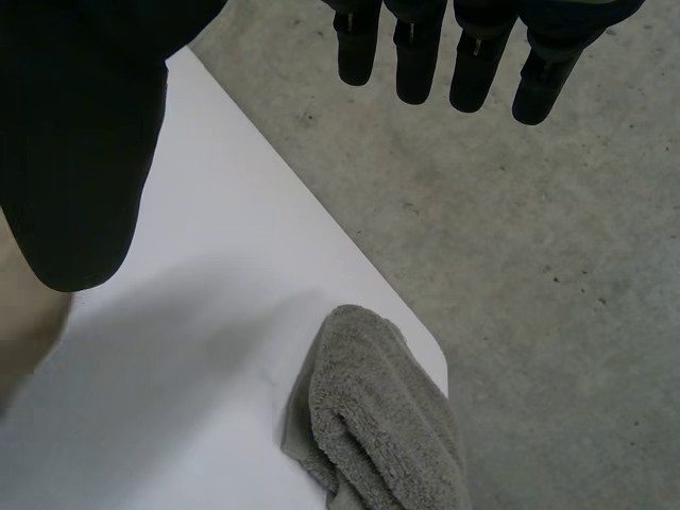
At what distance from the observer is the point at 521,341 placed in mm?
675

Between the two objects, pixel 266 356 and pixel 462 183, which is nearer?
pixel 266 356

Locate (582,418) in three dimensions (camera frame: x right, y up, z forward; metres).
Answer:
(0.409, -0.277, 0.689)

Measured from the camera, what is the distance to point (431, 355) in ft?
2.122

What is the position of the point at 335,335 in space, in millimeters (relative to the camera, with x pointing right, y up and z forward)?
(-1, -72, 361)

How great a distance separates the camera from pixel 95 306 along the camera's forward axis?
0.251 m

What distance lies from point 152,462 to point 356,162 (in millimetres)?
513

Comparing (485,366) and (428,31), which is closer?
(428,31)

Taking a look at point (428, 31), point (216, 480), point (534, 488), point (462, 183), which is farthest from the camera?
point (534, 488)

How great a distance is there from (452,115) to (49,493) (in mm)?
590

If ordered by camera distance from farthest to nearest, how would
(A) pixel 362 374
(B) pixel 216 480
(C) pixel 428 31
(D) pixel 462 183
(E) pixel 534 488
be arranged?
(E) pixel 534 488 > (D) pixel 462 183 > (A) pixel 362 374 > (B) pixel 216 480 > (C) pixel 428 31

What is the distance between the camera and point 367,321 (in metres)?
0.398

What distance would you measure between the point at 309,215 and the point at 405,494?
1.361 feet

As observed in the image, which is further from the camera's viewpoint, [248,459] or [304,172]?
[304,172]

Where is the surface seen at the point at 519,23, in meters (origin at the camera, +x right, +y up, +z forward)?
(0.239, 0.298, 0.542)

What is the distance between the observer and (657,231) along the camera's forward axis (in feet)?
1.902

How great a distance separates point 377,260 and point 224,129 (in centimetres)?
31.1

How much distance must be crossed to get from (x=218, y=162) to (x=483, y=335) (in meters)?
0.492

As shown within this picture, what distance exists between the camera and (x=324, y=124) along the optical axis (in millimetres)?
644

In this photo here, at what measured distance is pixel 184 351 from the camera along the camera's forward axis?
0.281 metres

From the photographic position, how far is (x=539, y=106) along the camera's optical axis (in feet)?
0.424

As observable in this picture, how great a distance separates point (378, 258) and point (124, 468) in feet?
1.707

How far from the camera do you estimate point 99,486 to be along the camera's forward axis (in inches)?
7.70
